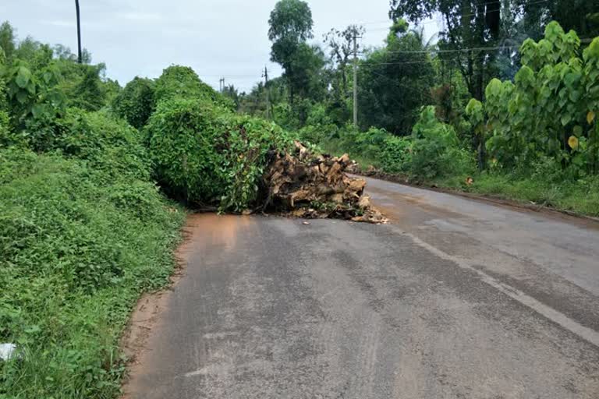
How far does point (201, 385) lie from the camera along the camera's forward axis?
11.8 feet

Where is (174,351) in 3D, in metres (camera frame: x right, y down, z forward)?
(-1.01, 1.23, 4.18)

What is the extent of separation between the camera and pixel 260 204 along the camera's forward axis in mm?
11742

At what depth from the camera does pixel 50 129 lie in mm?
9570

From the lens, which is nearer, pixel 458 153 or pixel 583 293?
pixel 583 293

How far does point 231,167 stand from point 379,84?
20.2 metres

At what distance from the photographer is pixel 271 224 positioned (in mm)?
10195

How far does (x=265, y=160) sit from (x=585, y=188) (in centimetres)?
759

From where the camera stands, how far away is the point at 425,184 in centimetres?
1955

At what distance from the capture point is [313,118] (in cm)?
4006

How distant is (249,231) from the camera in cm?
930

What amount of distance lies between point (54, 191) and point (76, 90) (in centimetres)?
1751

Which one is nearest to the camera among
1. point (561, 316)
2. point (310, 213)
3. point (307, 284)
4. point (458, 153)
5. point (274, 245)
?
point (561, 316)

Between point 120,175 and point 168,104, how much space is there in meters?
3.76

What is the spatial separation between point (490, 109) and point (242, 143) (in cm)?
814

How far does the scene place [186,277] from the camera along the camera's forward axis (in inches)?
247

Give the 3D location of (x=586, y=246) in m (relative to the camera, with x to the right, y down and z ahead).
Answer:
(4.32, 0.71, 7.76)

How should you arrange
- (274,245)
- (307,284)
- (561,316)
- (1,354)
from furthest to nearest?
(274,245) → (307,284) → (561,316) → (1,354)

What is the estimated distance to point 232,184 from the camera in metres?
11.3

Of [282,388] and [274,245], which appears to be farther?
[274,245]

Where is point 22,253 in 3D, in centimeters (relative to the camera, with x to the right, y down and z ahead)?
(-268, 52, 500)

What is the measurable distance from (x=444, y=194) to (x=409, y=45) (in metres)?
15.6

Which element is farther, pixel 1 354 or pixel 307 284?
pixel 307 284
